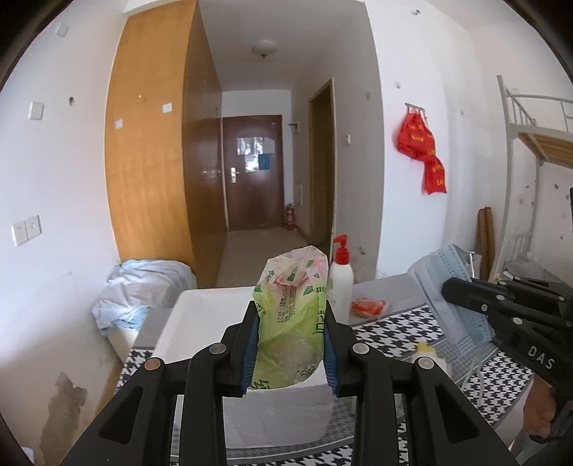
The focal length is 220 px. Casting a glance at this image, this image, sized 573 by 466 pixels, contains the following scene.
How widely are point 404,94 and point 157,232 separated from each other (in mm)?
1931

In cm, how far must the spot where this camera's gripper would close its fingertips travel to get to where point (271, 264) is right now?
2.8

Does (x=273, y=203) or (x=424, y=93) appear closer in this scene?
(x=424, y=93)

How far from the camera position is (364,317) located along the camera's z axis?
0.468 metres

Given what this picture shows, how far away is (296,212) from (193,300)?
11.398 ft

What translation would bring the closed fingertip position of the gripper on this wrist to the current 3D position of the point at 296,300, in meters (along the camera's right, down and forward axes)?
(0.004, -0.009, -0.023)

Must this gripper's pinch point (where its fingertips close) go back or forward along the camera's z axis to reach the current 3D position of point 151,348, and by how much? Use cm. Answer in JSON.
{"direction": "forward", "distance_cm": 23.5}

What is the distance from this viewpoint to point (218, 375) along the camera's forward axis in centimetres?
6.8

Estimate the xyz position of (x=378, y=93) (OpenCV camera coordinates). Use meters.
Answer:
(0.610, -1.057, 1.126)

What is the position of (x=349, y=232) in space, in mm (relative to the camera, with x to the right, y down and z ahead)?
(548, -156, 1925)

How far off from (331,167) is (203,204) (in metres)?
1.413

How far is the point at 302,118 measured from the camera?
279.3cm

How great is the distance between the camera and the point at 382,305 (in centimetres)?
46.5

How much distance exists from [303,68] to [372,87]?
1801mm

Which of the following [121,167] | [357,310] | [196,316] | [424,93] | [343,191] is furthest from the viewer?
[343,191]

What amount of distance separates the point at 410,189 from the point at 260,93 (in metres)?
3.173

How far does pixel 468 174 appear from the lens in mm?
1432

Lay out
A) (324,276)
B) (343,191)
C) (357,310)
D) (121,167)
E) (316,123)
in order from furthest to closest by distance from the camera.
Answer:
(316,123), (343,191), (121,167), (357,310), (324,276)

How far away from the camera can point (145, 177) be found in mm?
1103

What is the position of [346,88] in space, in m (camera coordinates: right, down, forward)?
(0.505, -1.408, 1.498)

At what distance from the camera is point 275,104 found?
3230 mm

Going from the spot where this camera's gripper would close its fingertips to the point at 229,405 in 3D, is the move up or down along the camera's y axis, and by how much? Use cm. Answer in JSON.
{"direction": "down", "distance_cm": 9.9}

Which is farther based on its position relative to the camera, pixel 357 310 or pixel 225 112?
pixel 225 112

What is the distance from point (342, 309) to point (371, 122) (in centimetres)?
143.4

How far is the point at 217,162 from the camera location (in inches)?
112.59

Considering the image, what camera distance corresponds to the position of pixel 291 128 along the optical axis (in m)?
3.415

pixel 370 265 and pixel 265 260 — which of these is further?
pixel 265 260
